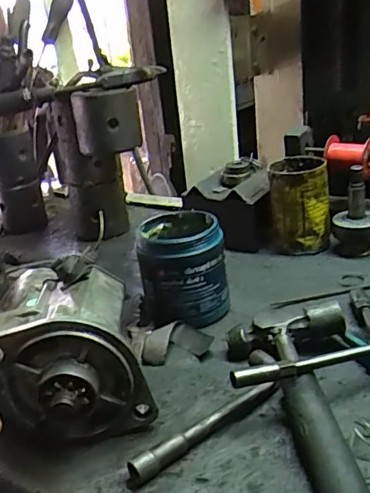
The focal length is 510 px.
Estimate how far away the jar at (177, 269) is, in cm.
54.6
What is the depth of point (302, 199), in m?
0.635
